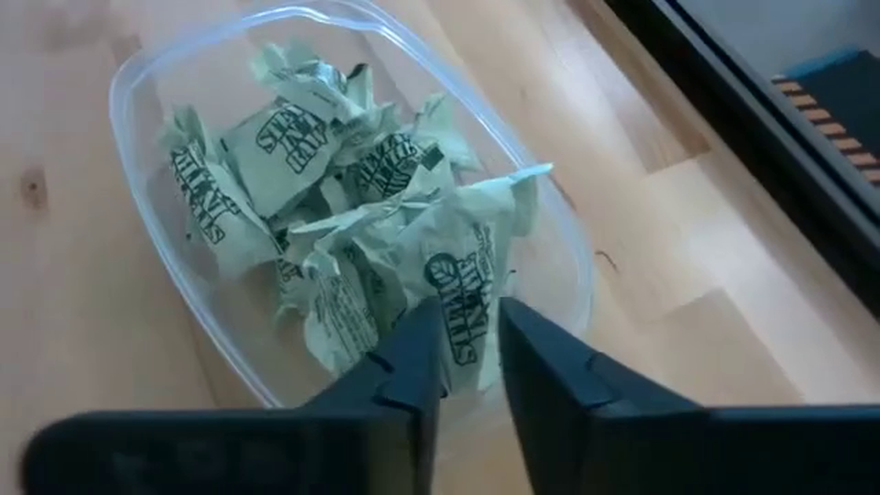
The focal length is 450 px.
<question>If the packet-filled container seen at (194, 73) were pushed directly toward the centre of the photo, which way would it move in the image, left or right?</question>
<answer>right</answer>
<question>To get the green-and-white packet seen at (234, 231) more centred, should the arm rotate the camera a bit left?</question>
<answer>yes</answer>
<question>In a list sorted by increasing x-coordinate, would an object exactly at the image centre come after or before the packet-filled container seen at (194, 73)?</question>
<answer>after</answer>
